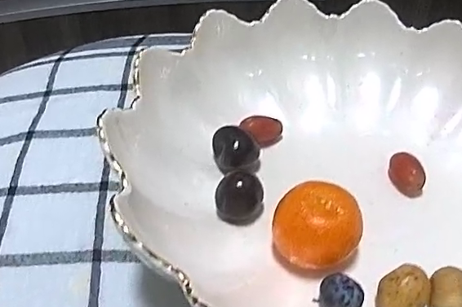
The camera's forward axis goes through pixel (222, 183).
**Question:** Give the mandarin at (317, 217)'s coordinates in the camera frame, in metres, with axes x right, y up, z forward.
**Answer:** (0.046, -0.011, 0.231)

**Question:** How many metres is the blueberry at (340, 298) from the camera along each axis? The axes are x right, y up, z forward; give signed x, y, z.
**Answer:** (0.056, -0.049, 0.223)

